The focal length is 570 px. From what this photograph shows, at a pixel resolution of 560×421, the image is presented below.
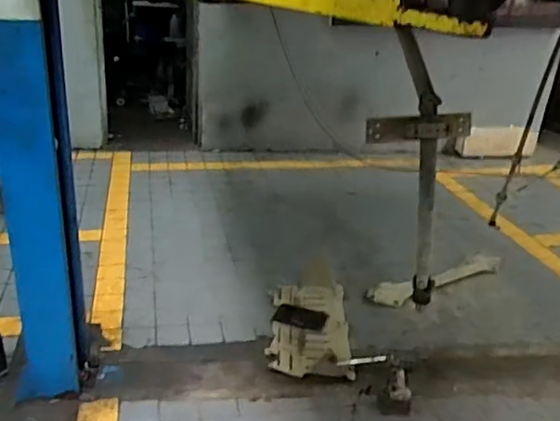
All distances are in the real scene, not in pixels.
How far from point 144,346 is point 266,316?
61.4cm

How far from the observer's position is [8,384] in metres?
2.480

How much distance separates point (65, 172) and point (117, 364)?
1.002 metres

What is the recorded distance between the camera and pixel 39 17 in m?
1.613

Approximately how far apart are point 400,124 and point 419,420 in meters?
1.179

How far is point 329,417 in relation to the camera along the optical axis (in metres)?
2.279

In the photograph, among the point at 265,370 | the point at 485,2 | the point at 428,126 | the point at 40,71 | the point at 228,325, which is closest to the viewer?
the point at 485,2

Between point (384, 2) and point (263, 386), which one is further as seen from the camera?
point (263, 386)

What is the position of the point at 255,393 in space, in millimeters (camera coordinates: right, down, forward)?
(-103, 762, 2370)

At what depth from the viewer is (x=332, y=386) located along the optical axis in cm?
243.6

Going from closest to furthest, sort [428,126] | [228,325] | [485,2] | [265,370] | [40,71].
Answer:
[485,2] → [40,71] → [428,126] → [265,370] → [228,325]

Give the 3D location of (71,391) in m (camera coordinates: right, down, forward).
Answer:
(-0.857, 0.743, 2.279)

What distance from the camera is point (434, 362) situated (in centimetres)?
256.6

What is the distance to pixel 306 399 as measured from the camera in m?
2.369

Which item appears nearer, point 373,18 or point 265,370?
point 373,18

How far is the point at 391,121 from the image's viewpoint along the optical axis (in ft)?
7.419

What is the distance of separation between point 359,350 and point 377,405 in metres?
0.275

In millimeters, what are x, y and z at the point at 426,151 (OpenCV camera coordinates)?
(564, -229, 2265)

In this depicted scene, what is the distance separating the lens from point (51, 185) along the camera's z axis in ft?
6.176

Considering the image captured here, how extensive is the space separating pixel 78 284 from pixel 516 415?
1859 millimetres

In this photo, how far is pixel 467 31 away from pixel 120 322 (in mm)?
2366

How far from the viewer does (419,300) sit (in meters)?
2.456

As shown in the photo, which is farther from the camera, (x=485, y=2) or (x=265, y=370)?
(x=265, y=370)
